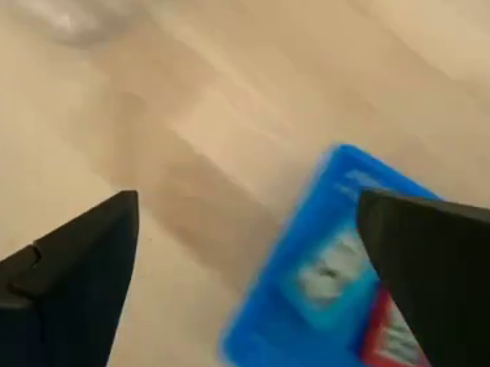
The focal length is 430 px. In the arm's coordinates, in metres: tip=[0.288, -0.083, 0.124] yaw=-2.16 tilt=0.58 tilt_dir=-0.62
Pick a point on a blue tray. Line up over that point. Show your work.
Blue tray: pixel (300, 295)
Going straight down, the gripper lands at: (227, 222)
Error right in the picture ~ 0.039 m
Error up in the picture ~ -0.039 m
Picture right, in the arm's axes = (cos(yaw), sin(yaw)) = (cos(-2.16), sin(-2.16)) = (-0.556, -0.831)
Picture up, in the arm's axes = (-sin(yaw), cos(yaw)) = (0.831, -0.556)
Move = error right * picture right + error up * picture up = 0.039 * (-0.556, -0.831) + (-0.039) * (0.831, -0.556) = (-0.054, -0.011) m
Target = tip + move = (0.288, -0.083) + (-0.054, -0.011) = (0.234, -0.094) m
Distance to move = sqrt((-0.054)**2 + (-0.011)**2) = 0.055 m
Lined up to begin with (within 0.02 m)? 0.055 >= 0.02, so no
